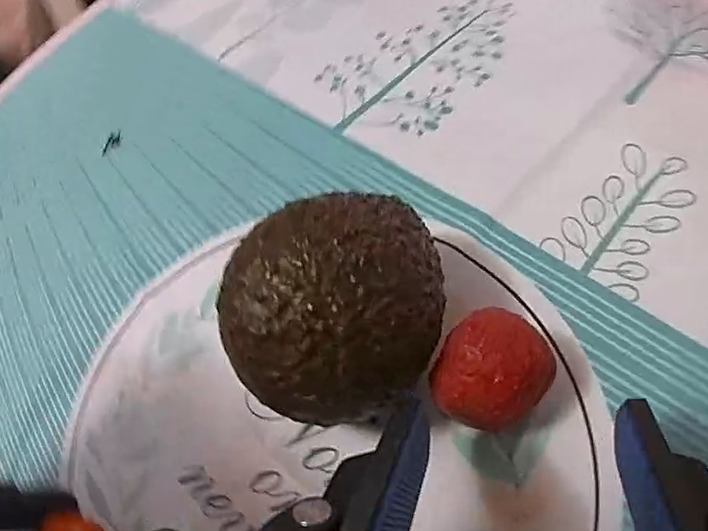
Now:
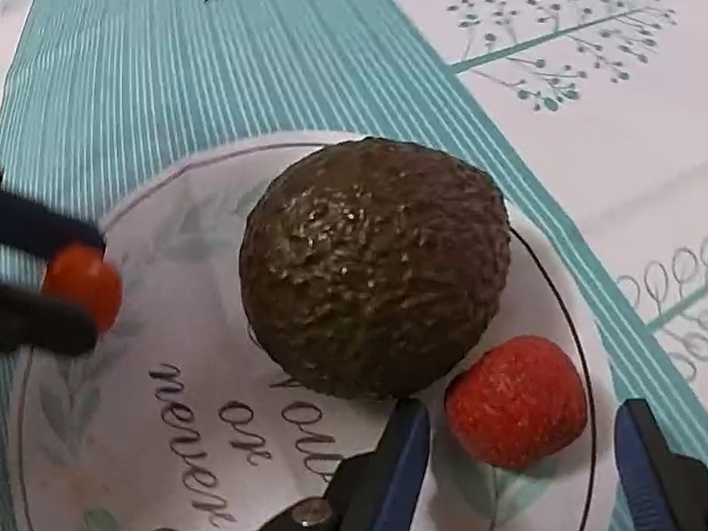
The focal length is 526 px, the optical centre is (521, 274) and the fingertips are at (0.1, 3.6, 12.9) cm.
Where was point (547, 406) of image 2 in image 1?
[513, 356]
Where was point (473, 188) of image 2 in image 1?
[386, 209]
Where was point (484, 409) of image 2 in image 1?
[463, 380]
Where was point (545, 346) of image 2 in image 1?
[495, 312]
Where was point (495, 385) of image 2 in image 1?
[464, 356]
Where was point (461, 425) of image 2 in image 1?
[450, 402]
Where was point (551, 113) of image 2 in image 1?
[434, 132]
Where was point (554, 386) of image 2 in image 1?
[514, 339]
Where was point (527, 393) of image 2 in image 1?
[493, 352]
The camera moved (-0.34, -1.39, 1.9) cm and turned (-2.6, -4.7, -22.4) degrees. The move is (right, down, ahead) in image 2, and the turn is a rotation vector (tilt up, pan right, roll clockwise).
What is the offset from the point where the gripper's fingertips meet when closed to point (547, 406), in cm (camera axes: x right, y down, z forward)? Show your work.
In image 1: (513, 356)
Lens distortion: small
With the camera's turn undone = (513, 356) rotated by (2.6, 4.7, 22.4) degrees = (529, 331)
Parallax in y = 331 - 406 = -75 px
Pixels from centre = 331 - 274 = 57 px
Depth = (focal length * move down - pixels from centre * move ahead) / parallax = (526 * (-1.39) - 57 * 1.9) / (-75) = (-731.14 - 108.3) / (-75) = -839.44 / (-75) = 11.2 cm
Right of the camera = (x - centre x) * depth / focal length = (547 - 521) * 11.2 / 526 = 0.6 cm
Down from the camera = (y - centre y) * depth / focal length = (406 - 274) * 11.2 / 526 = 2.8 cm
Offset = (right, down, depth) - fingertips = (0.6, 2.8, 11.2) - (0.1, 3.6, 12.9) = (0.5, -0.8, -1.7) cm
Would closing now pinch that exact spot? maybe
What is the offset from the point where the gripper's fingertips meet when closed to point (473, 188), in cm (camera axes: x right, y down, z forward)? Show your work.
In image 1: (386, 209)
Lens distortion: small
With the camera's turn undone = (386, 209) rotated by (2.6, 4.7, 22.4) degrees = (468, 148)
Parallax in y = 148 - 188 = -40 px
Pixels from centre = 148 - 274 = -126 px
Depth = (focal length * move down - pixels from centre * move ahead) / parallax = (526 * (-1.39) - (-126) * 1.9) / (-40) = (-731.14 - (-239.4)) / (-40) = -491.74 / (-40) = 12.3 cm
Right of the camera = (x - centre x) * depth / focal length = (473 - 521) * 12.3 / 526 = -1.1 cm
Down from the camera = (y - centre y) * depth / focal length = (188 - 274) * 12.3 / 526 = -2.0 cm
Offset = (right, down, depth) - fingertips = (-1.1, -2.0, 12.3) - (0.1, 3.6, 12.9) = (-1.2, -5.6, -0.6) cm
Would closing now pinch that exact spot? no
